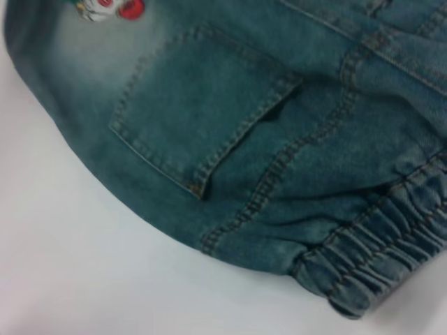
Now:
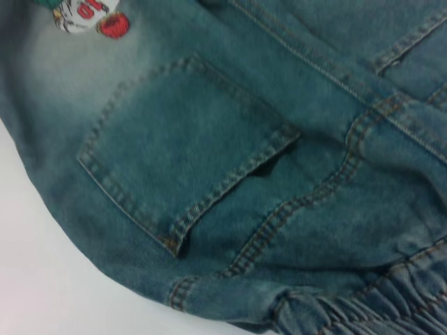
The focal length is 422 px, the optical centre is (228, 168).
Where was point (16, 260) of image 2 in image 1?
[66, 218]
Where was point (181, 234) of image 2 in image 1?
[203, 179]
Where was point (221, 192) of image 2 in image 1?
[235, 139]
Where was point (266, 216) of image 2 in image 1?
[276, 155]
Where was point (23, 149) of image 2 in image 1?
[63, 125]
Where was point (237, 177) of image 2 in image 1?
[249, 124]
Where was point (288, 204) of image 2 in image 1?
[295, 142]
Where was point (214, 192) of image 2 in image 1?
[229, 140]
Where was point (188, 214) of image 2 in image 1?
[208, 161]
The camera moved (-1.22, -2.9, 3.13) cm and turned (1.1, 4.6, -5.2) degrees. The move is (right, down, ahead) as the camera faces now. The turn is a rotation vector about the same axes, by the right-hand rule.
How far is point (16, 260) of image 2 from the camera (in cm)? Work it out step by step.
Match in image 1: (66, 218)
Lens distortion: small
With the camera's turn undone = (66, 218) rotated by (-1.1, -4.6, 5.2) degrees = (21, 211)
Shift in y = 211 - 260 = -49 px
Pixels from centre = 211 - 168 = 43 px
Depth = (focal length · move down - pixels from centre · move ahead) / shift = (422 · (-2.9) - 43 · 3.13) / (-49) = (-1223.8 - 134.59) / (-49) = -1358.39 / (-49) = 27.7 cm
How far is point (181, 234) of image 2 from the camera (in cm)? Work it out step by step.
Match in image 1: (203, 179)
Lens distortion: small
With the camera's turn undone = (203, 179) rotated by (-1.1, -4.6, 5.2) degrees = (168, 183)
Shift in y = 183 - 234 = -51 px
Pixels from centre = 183 - 168 = 15 px
Depth = (focal length · move down - pixels from centre · move ahead) / shift = (422 · (-2.9) - 15 · 3.13) / (-51) = (-1223.8 - 46.95) / (-51) = -1270.75 / (-51) = 24.9 cm
